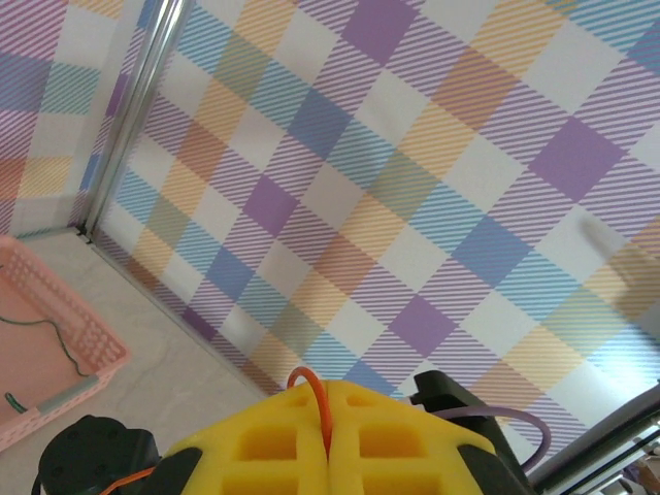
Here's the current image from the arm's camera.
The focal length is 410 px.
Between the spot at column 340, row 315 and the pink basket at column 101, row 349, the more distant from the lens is the spot at column 340, row 315.
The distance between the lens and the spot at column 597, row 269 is 593 mm.
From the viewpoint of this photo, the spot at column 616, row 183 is 557 mm away.
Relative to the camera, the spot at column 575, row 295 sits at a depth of 612 mm.
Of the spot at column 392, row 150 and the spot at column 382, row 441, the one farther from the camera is the spot at column 392, row 150.
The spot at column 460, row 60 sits 583 mm from the camera.
